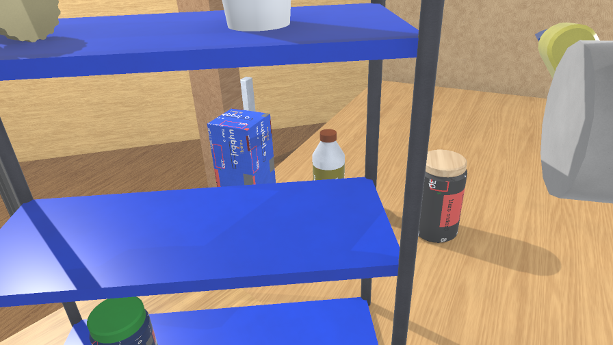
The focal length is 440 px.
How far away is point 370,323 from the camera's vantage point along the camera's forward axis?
1.869ft

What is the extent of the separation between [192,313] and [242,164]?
25.2 centimetres

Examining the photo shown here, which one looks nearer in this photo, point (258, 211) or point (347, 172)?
point (258, 211)

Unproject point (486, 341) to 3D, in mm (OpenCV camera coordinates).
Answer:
(228, 215, 554)

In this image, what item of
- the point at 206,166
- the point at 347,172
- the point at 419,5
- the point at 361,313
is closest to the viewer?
the point at 361,313

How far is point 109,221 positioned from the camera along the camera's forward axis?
45.5cm

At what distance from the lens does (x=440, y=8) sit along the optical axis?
27.2 cm

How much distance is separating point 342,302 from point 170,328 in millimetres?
232

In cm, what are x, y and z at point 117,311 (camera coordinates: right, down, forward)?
(-19.9, 14.6, 45.9)

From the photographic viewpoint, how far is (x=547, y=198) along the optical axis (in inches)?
32.73

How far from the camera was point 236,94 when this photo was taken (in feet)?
6.13

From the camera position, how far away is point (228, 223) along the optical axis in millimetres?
444

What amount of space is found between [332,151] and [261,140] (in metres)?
0.13

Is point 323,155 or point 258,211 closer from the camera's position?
point 258,211

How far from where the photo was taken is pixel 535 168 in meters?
0.94

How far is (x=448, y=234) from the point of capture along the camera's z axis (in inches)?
28.15

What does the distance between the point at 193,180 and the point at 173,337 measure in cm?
212.9

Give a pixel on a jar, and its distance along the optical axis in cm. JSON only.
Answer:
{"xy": [120, 323], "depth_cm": 44.5}

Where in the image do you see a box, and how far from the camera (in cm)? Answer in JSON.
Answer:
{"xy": [242, 148], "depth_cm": 71.7}
